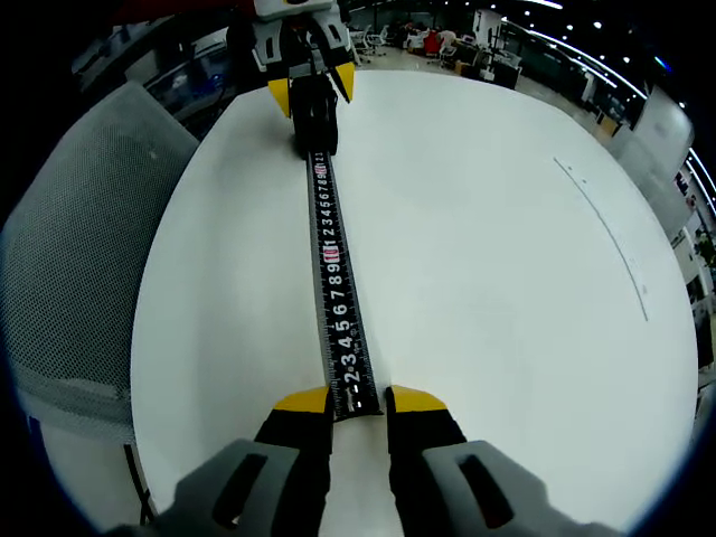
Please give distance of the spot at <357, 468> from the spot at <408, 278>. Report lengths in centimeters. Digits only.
12.9
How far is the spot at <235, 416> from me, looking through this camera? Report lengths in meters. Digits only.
0.117
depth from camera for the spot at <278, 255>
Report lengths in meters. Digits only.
0.172
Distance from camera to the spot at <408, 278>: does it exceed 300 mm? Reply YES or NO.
NO.
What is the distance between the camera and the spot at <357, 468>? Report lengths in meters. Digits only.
0.105
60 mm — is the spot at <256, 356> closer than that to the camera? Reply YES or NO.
NO.
